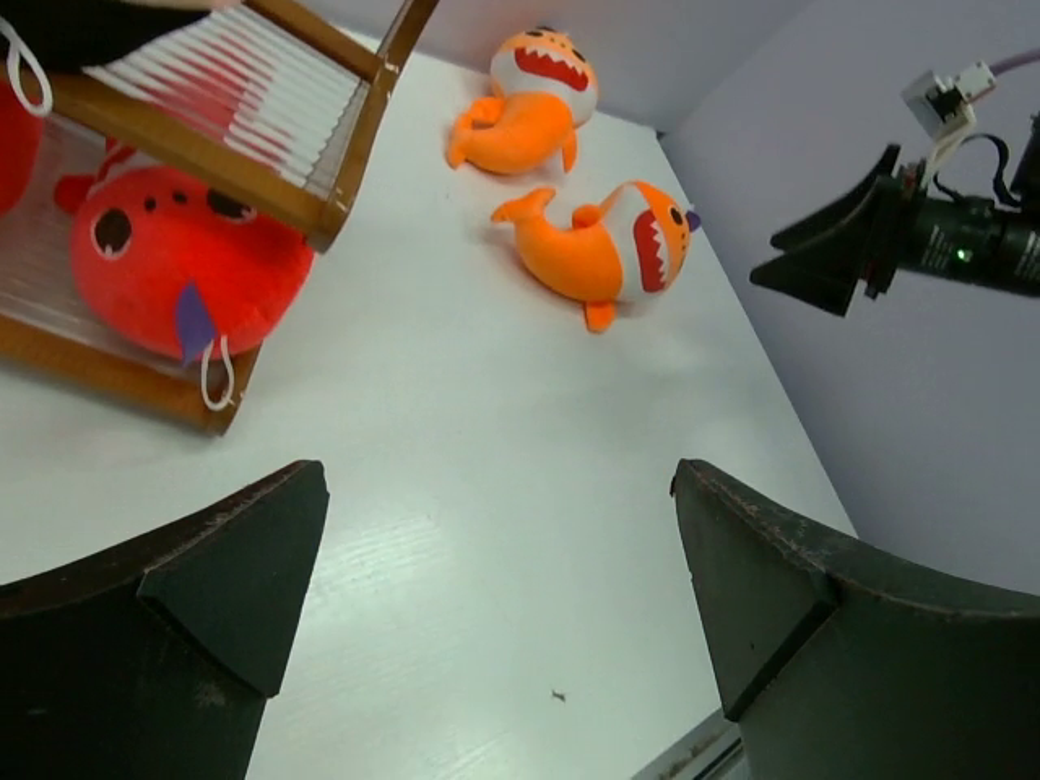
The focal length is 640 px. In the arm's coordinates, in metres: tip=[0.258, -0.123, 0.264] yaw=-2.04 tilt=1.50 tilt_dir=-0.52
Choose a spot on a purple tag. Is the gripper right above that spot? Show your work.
Purple tag: at (197, 332)
Going straight down, the gripper lands at: (225, 662)
Error right in the image ≈ -0.067 m
Error up in the image ≈ 0.119 m
Image right, in the arm's axes = (cos(yaw), sin(yaw)) = (cos(-2.04), sin(-2.04)) = (-0.452, -0.892)
Image up, in the arm's axes = (-sin(yaw), cos(yaw)) = (0.892, -0.452)
Move = error right × image right + error up × image up = -0.067 × (-0.452, -0.892) + 0.119 × (0.892, -0.452) = (0.136, 0.006) m
Goal = tip + move = (0.258, -0.123) + (0.136, 0.006) = (0.394, -0.117) m
Length of the move = √(0.136² + 0.006²) = 0.136 m
Lined up (within 0.02 m)? 0.136 ≥ 0.02, so no
